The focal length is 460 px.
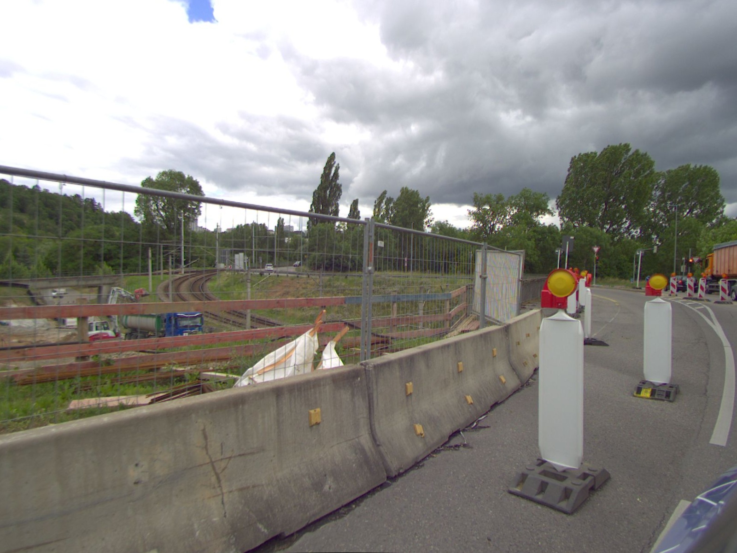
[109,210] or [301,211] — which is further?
[301,211]

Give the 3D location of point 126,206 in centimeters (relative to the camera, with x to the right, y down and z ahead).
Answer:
(-140, -39, 258)

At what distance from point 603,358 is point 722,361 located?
6.60 ft

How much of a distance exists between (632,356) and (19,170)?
9.61 meters

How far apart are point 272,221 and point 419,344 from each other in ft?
19.2

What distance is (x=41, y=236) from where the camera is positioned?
223 cm

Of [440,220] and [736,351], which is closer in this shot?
[736,351]

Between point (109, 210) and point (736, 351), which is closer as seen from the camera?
point (109, 210)

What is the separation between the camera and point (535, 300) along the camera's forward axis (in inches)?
813

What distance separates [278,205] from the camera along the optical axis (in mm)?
3441

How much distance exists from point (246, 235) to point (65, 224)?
1.20 m

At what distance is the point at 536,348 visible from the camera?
8.07 meters

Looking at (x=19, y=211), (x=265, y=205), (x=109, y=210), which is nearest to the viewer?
(x=19, y=211)

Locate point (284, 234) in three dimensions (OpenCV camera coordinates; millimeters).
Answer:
(-632, -307, 3418)

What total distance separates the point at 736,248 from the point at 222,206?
4124 cm

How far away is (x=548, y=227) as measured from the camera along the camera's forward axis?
81.7 meters

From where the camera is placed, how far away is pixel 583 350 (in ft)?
31.0

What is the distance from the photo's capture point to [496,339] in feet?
19.8

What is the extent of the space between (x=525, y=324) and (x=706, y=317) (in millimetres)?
12685

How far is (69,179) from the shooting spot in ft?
7.64

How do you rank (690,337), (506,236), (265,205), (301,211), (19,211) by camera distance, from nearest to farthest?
(19,211)
(265,205)
(301,211)
(690,337)
(506,236)

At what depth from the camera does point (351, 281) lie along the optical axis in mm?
55147

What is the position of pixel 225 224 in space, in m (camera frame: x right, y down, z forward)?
(-0.96, -0.33, 3.03)
